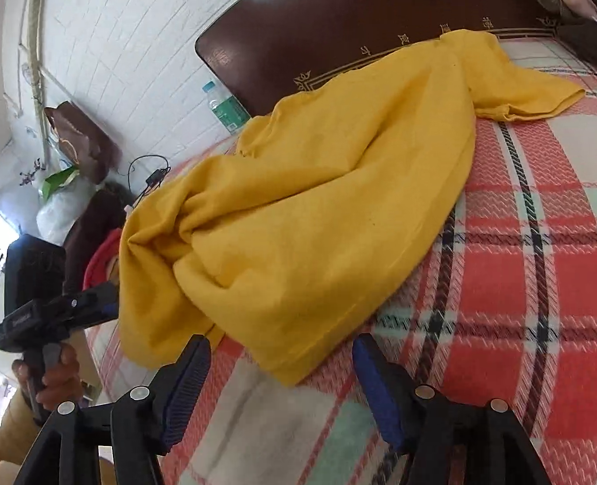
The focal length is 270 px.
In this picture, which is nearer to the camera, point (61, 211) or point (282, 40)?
point (282, 40)

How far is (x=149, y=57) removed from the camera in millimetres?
500

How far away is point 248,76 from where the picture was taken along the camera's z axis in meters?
0.48

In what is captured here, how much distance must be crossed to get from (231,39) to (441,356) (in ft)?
1.90

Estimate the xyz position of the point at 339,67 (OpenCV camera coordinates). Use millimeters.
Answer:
(76, -307, 402)

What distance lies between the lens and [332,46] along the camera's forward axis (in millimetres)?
374

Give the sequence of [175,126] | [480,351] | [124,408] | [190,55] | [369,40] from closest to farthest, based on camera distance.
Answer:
[124,408] < [480,351] < [369,40] < [190,55] < [175,126]

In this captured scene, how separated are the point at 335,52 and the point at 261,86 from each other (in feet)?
0.57

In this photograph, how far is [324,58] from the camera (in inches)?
15.64

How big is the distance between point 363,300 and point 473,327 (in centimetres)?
6.0

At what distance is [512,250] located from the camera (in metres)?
0.11

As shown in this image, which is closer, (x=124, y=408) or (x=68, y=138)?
(x=124, y=408)

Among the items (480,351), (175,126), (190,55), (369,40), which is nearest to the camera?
(480,351)

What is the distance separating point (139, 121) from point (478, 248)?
922mm

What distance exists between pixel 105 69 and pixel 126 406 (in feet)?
3.04

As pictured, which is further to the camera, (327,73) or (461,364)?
(327,73)

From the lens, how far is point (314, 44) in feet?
1.25

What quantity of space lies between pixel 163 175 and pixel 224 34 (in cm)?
55.8

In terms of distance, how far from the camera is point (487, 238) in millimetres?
124

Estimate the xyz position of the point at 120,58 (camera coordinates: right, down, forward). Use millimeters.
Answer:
(-480, -533, 508)

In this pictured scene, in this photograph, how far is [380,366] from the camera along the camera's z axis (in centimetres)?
9.3

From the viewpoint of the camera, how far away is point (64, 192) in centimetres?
89.1

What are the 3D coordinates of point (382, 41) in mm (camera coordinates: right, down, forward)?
(139, -322, 333)
